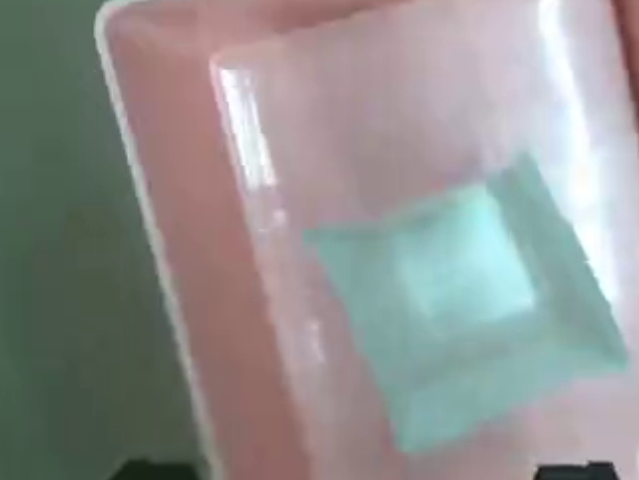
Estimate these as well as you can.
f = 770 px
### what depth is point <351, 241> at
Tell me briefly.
Looks like 41.7 cm.

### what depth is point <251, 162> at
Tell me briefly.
Looks like 42.5 cm.

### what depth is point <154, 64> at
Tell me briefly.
Looks like 36.6 cm.

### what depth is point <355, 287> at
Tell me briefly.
Looks like 41.9 cm.

